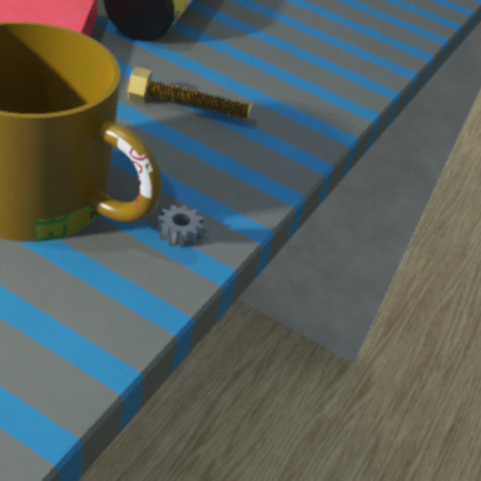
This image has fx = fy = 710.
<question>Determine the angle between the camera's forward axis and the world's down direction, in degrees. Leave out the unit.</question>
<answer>48</answer>
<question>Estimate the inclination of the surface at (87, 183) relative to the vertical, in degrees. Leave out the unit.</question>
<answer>3</answer>
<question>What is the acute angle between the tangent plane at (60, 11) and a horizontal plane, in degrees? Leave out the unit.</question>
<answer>0</answer>
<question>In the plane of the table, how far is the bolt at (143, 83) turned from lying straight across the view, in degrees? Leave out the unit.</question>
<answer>9</answer>
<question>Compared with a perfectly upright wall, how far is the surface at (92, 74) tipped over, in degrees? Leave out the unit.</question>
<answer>2</answer>
